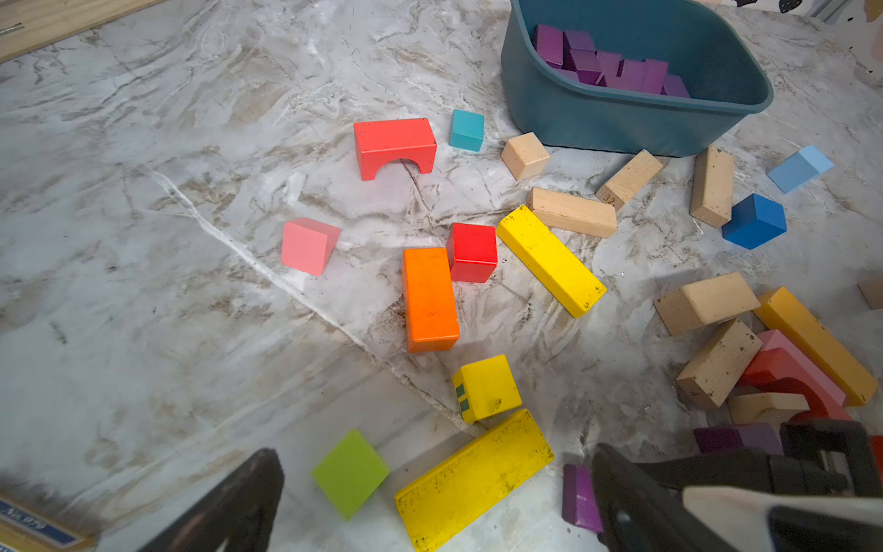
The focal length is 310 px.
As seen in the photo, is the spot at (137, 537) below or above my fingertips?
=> below
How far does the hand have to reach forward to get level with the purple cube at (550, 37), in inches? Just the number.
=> 12.6
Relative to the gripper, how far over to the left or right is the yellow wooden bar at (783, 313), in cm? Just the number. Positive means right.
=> +27.8
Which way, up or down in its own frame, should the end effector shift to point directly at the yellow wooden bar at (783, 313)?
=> down
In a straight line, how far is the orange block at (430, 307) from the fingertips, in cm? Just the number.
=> 9.5
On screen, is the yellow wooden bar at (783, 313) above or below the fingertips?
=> above
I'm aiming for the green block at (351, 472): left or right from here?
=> left
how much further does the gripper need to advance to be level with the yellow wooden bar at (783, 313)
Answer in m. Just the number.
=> 0.150
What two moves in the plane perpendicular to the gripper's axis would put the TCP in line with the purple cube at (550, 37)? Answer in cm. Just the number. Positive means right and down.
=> +11.4, -15.4
